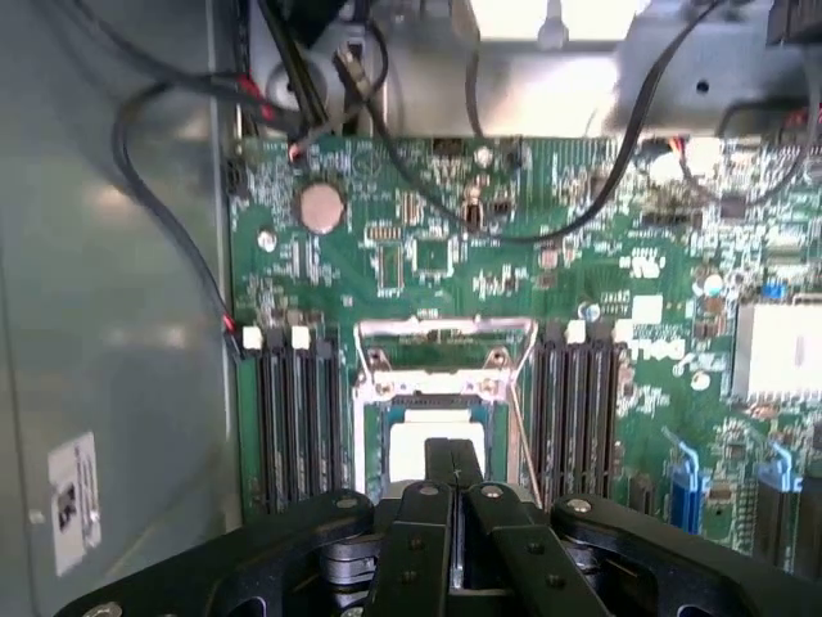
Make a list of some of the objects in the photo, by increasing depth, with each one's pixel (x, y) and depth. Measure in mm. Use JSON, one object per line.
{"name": "black cable", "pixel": [129, 111], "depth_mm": 136}
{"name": "black cable", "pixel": [221, 88], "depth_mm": 154}
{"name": "black cable", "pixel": [301, 145], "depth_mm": 191}
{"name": "black memory slot", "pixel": [328, 356], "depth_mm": 210}
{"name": "black cable", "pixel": [314, 113], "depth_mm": 221}
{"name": "blue connector", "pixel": [690, 486], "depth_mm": 221}
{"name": "blue connector", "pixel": [778, 473], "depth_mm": 223}
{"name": "green circuit board", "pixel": [335, 241], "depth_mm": 224}
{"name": "black memory slot", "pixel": [281, 360], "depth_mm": 224}
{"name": "black memory slot", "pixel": [556, 355], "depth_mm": 225}
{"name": "black cable", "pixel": [474, 59], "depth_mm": 227}
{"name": "black memory slot", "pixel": [306, 374], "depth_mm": 228}
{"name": "black memory slot", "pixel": [540, 379], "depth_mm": 229}
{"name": "black memory slot", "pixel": [266, 413], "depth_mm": 229}
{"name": "black memory slot", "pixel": [576, 440], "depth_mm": 231}
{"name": "black memory slot", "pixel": [772, 527], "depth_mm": 233}

